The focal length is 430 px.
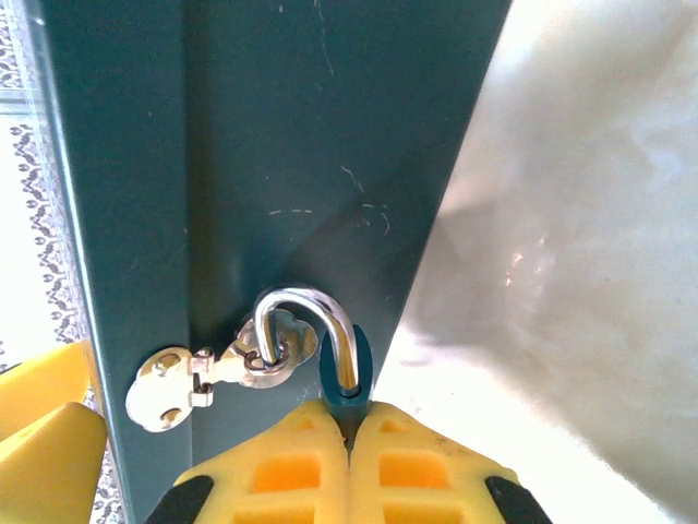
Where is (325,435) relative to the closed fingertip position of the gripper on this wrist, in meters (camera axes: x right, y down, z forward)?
(-0.005, -0.005, -0.016)

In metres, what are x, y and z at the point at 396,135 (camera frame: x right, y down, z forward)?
(0.009, -0.025, 0.083)

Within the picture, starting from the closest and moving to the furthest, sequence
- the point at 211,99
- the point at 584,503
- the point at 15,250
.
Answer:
the point at 211,99 < the point at 584,503 < the point at 15,250

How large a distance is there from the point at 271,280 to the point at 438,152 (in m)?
0.045

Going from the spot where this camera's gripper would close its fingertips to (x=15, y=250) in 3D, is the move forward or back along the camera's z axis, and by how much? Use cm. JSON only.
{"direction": "forward", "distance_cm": 55.5}

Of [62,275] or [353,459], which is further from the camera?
[62,275]

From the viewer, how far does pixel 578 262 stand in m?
0.078

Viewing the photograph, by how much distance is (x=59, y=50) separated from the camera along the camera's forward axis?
0.049 m

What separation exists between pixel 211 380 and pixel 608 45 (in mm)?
95

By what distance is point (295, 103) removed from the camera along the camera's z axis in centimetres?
6.9

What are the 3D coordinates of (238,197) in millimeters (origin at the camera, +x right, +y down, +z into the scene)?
(-19, -12, 73)

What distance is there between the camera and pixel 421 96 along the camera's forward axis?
0.266ft

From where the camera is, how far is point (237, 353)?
0.089 metres

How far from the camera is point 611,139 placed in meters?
0.070

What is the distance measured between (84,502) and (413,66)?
139 mm

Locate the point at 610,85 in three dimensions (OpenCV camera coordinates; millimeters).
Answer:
(42, -29, 69)

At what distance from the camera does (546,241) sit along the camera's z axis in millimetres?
83

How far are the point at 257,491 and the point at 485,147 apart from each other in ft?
0.253

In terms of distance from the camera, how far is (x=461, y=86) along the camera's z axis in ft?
0.279

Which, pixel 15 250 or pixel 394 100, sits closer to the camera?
pixel 394 100

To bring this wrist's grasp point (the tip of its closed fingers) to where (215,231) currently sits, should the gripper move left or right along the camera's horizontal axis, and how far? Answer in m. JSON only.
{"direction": "left", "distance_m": 0.024}

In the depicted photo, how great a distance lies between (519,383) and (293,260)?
0.056 m

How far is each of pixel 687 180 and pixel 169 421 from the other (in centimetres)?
10.3

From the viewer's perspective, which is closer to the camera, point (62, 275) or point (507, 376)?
point (507, 376)

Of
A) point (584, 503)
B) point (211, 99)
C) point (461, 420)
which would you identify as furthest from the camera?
point (461, 420)

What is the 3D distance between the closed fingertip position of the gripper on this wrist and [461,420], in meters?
0.034

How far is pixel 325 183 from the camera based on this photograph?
3.19 inches
